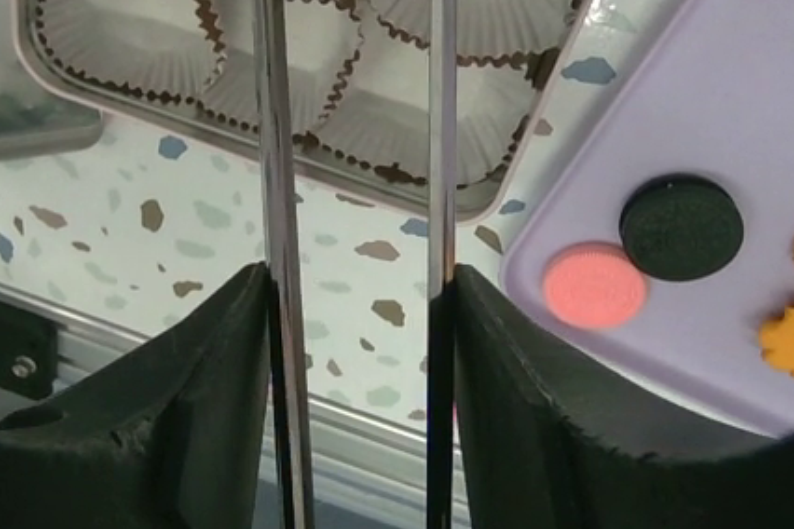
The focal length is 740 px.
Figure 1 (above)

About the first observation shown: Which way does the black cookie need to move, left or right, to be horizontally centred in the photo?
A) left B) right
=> A
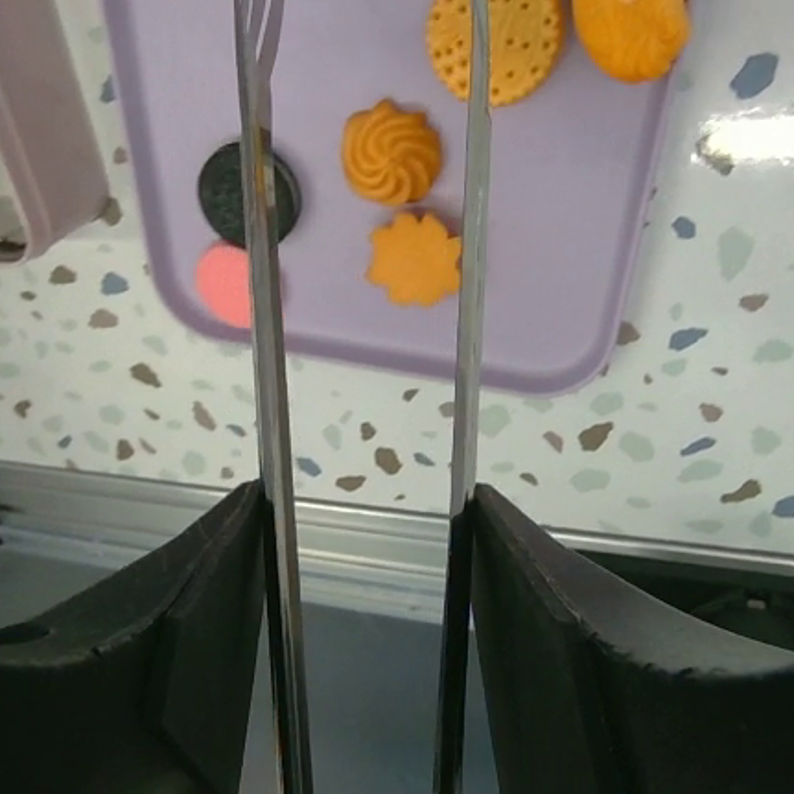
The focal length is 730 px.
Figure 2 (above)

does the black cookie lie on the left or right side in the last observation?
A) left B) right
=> A
